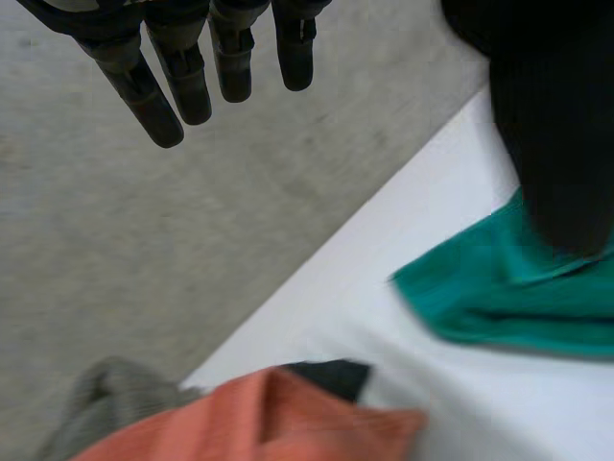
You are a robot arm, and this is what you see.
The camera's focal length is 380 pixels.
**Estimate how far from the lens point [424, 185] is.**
Depth: 0.568 m.

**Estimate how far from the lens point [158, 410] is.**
Depth: 0.313 m.

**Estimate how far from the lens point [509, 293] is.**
Depth: 0.267 m.

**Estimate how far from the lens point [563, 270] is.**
Depth: 0.253 m.

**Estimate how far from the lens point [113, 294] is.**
Depth: 0.546 m.

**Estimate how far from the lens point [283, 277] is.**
Depth: 0.640 m.

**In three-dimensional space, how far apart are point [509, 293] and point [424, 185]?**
Looks like 0.324 m.

